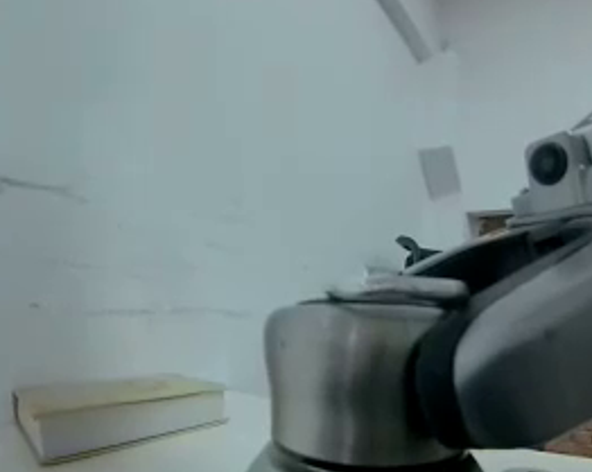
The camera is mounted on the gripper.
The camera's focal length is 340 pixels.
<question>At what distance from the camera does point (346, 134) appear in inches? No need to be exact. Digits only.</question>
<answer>41</answer>
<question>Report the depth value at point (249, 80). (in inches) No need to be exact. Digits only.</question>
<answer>29</answer>
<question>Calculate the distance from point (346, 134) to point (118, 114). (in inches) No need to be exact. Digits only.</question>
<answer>26</answer>
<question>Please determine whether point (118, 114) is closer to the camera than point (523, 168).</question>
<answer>yes</answer>
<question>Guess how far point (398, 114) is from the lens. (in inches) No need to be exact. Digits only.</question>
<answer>54</answer>
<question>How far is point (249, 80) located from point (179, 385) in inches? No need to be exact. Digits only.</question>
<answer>24</answer>
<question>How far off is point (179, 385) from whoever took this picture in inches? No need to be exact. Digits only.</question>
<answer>16</answer>
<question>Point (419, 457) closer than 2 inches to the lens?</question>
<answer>no</answer>
